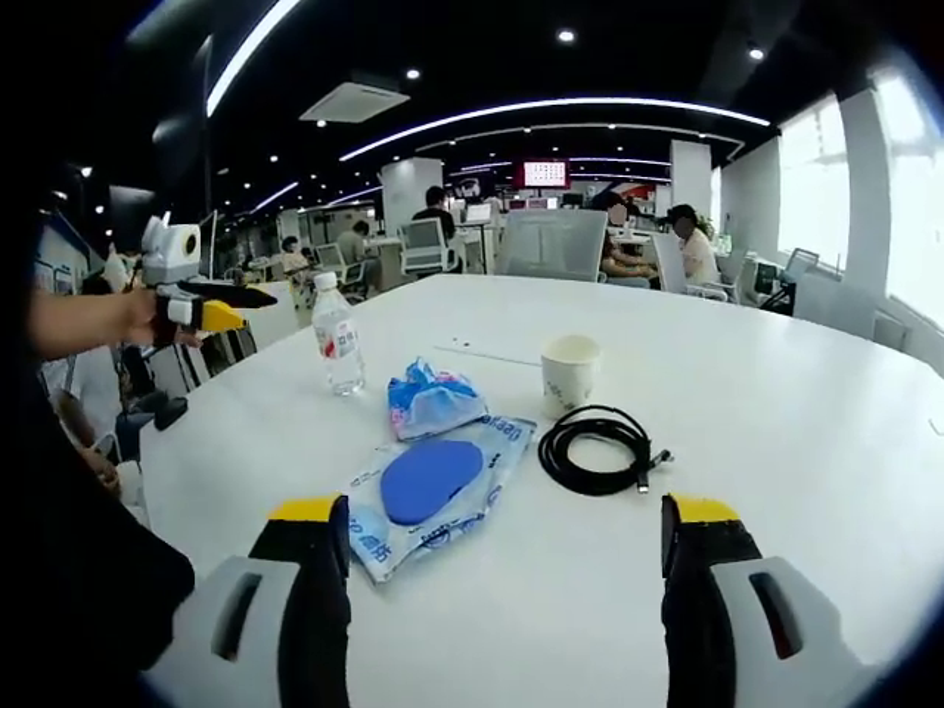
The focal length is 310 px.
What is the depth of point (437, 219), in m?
2.86
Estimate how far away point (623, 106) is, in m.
2.95
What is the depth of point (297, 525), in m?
0.07
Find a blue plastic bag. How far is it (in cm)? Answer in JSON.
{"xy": [434, 401], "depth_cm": 32.2}
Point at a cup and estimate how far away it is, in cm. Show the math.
Location: (571, 357)
Edge pixels: (571, 335), (571, 409)
Size in the image = 409 - 335 = 74 px
Real size: about 8.8 cm
Distance = focal length * real size / size in the image = 310 * 8.8 / 74 = 36.9 cm
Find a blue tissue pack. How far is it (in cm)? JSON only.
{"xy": [424, 493], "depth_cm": 25.9}
